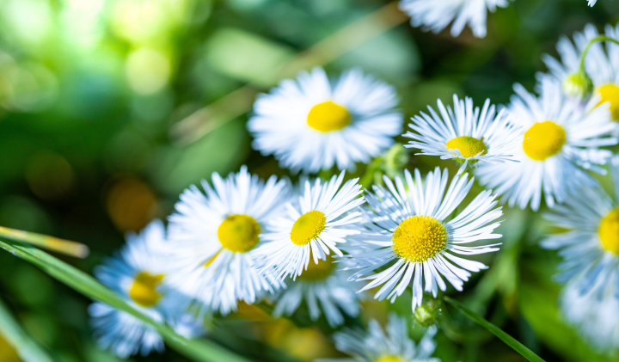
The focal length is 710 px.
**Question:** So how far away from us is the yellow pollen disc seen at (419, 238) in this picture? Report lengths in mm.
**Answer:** 86 mm

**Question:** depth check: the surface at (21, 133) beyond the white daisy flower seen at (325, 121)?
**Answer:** yep

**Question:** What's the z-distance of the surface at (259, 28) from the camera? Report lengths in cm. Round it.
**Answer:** 17 cm

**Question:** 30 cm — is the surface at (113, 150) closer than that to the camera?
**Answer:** yep

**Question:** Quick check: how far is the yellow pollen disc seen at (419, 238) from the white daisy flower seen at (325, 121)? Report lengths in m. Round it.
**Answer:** 0.04 m

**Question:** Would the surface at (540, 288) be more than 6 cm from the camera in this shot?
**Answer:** yep

